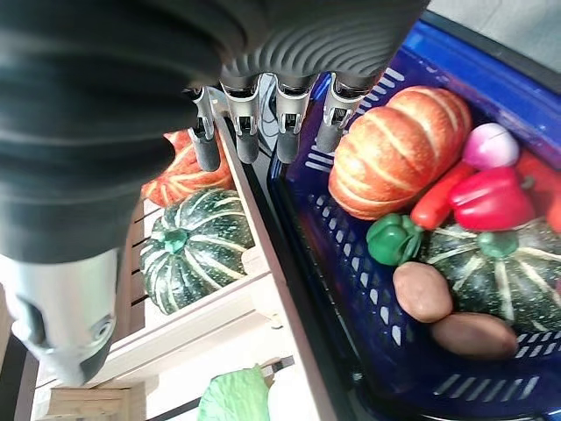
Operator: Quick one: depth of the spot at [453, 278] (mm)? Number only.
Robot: 365
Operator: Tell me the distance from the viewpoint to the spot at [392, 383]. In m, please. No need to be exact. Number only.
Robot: 0.33
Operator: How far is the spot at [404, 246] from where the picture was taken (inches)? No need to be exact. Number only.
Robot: 16
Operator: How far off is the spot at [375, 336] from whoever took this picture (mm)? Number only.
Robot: 365
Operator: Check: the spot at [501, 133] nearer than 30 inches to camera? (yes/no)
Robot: Yes.
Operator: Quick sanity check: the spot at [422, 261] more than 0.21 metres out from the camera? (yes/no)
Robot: Yes.
